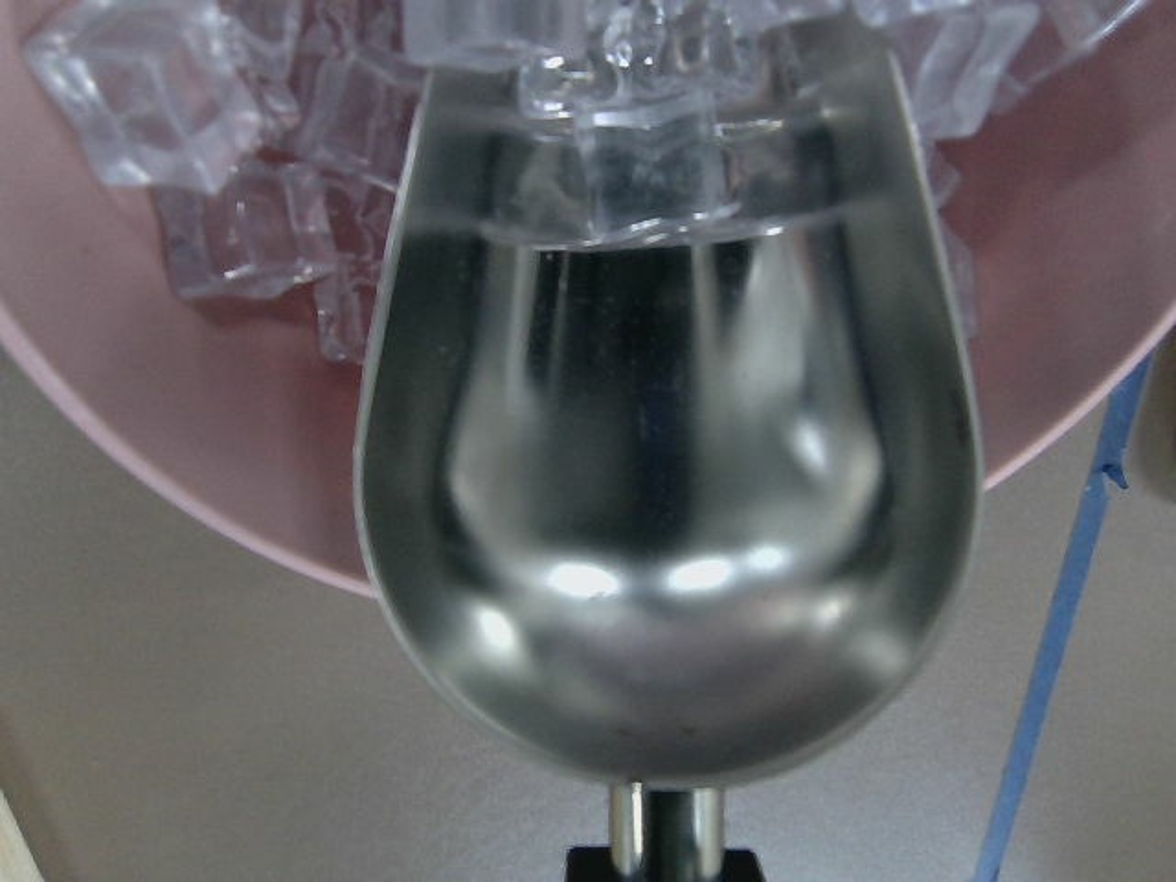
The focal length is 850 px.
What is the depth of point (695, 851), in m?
0.122
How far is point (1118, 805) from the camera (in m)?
0.338
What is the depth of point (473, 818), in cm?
30.0
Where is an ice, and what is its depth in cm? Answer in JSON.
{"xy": [254, 239], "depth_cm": 15.6}
